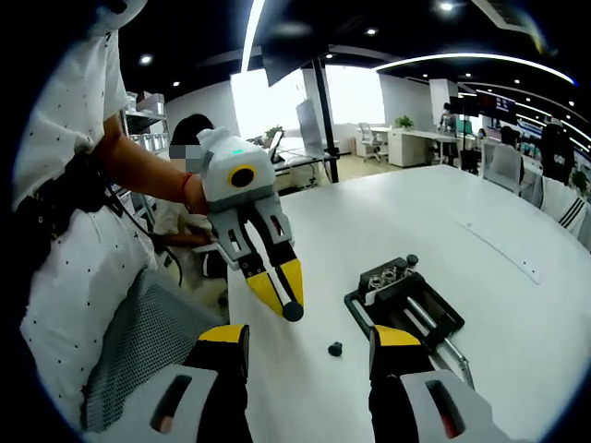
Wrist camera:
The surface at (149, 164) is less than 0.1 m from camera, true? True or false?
false
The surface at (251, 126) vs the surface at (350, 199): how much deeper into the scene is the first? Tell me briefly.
3.26 m more distance.
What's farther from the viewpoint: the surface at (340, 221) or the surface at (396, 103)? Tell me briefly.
The surface at (396, 103) is the more distant one.
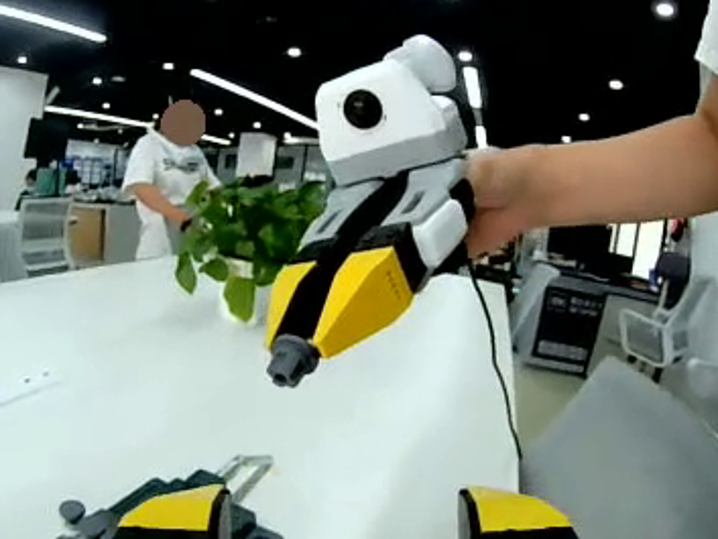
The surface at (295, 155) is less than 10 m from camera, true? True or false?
true
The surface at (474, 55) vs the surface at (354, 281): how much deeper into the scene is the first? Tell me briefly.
4.01 m more distance.
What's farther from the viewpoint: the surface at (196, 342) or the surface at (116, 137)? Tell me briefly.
The surface at (116, 137) is the more distant one.
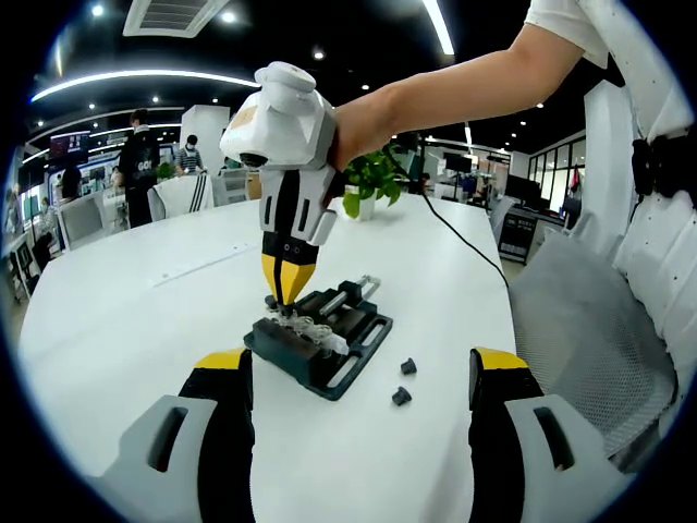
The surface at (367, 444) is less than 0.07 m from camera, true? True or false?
false
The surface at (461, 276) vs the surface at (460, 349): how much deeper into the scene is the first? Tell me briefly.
0.21 m more distance.
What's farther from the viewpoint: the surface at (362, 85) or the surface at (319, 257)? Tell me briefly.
The surface at (362, 85) is the more distant one.
